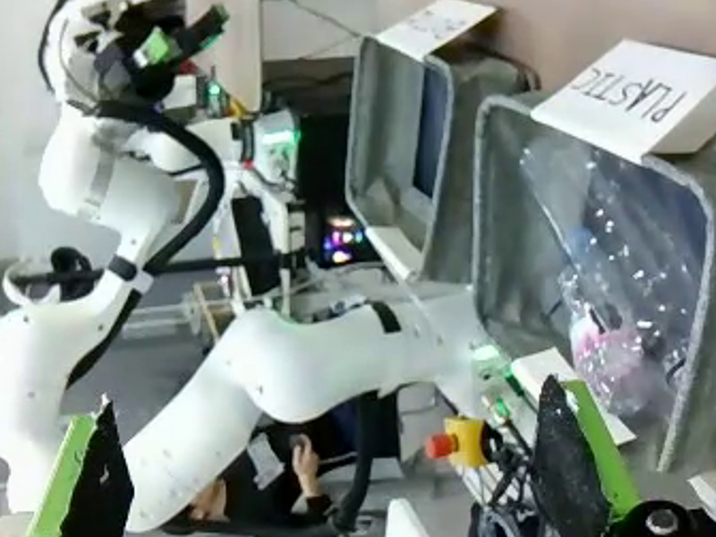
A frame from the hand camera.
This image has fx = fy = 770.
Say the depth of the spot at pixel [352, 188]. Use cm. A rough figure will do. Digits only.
99

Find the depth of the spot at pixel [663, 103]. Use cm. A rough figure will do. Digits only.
46

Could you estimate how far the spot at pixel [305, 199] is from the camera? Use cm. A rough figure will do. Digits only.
216

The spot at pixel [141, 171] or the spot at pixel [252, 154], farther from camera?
spot at pixel [252, 154]

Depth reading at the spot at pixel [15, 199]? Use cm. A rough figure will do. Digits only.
571

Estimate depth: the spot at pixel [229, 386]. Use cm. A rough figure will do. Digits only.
94

